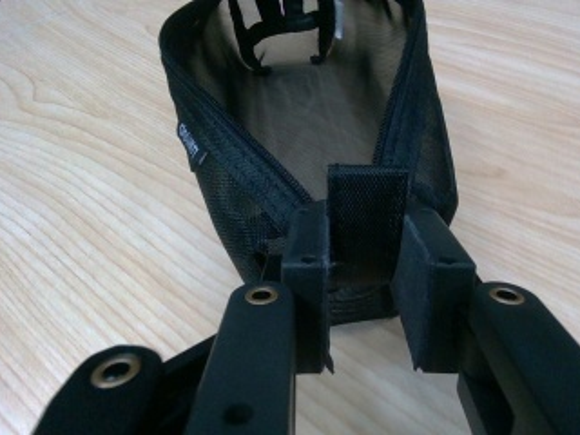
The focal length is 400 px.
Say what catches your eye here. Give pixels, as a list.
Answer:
- black mesh pouch (301,136)

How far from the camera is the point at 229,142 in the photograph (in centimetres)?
12.1

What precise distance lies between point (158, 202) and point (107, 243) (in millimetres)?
31

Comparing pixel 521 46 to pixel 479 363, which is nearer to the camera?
pixel 479 363

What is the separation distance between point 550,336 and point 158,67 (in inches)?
11.89

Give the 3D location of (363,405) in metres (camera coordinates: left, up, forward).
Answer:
(-0.026, -0.066, 0.136)

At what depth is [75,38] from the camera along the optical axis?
34.1 cm

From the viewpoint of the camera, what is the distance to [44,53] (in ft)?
1.08

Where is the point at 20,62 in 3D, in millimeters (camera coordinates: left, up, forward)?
(210, 122, 325)

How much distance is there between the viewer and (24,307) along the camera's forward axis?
179 mm

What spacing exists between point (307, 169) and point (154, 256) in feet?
0.29

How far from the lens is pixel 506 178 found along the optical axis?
0.19 meters

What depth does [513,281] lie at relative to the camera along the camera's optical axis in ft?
0.51

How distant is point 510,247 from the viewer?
0.543 feet

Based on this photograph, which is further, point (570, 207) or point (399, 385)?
point (570, 207)

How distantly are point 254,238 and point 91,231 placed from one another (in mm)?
123

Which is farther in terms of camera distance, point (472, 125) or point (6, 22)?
point (6, 22)

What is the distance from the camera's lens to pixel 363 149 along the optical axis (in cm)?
21.6
